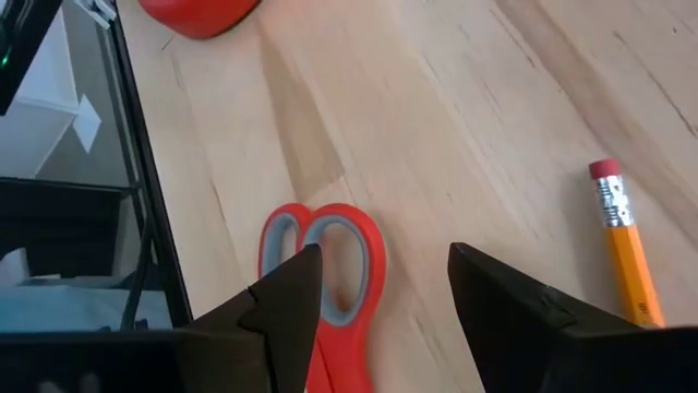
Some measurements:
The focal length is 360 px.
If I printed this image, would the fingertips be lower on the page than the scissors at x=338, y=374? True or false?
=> False.
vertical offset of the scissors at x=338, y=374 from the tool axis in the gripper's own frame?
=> You need 6 cm down.
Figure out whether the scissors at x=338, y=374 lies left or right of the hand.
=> left
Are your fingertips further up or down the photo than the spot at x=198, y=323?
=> The fingertips are further up in the photo.
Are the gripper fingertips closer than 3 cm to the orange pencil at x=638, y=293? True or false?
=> false
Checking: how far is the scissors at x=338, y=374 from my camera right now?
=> The scissors at x=338, y=374 sit about 14 cm away.
